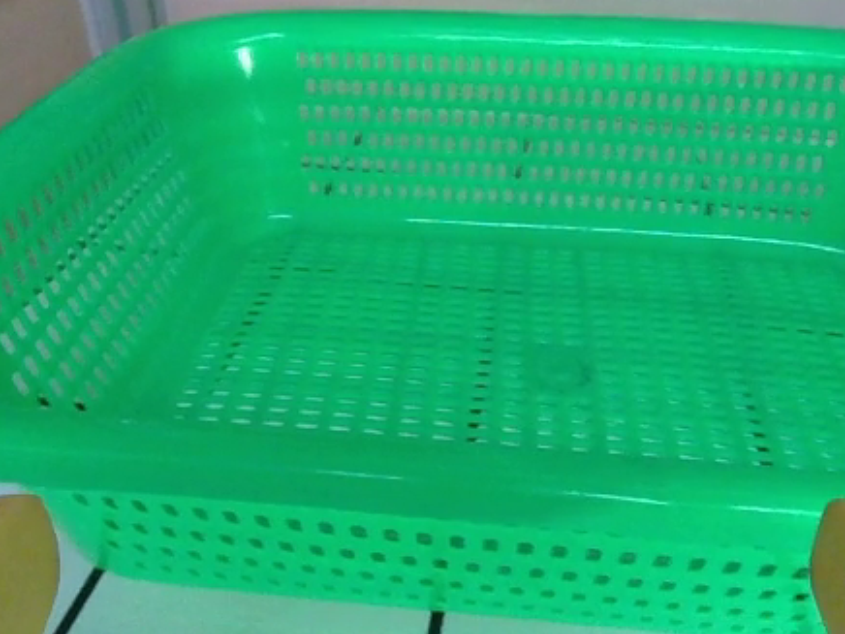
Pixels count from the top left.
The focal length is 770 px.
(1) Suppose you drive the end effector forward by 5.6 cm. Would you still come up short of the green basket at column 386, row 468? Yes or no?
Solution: No
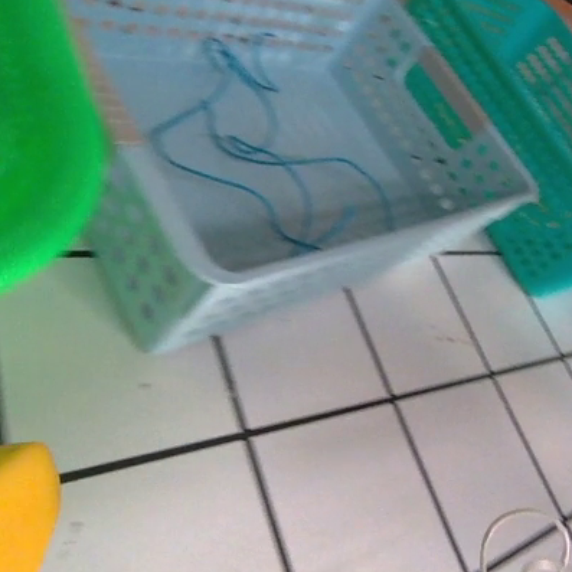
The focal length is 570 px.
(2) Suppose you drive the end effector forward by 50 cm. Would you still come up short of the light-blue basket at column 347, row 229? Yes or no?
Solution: No
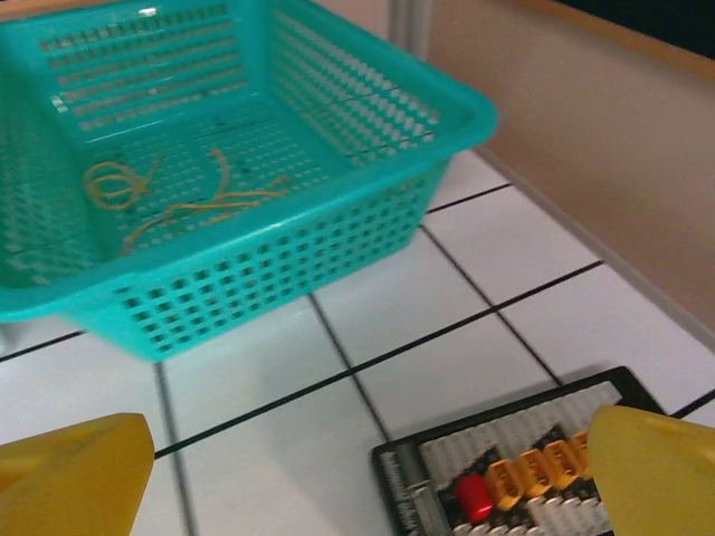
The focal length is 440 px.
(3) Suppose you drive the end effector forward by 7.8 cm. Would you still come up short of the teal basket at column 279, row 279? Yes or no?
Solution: Yes
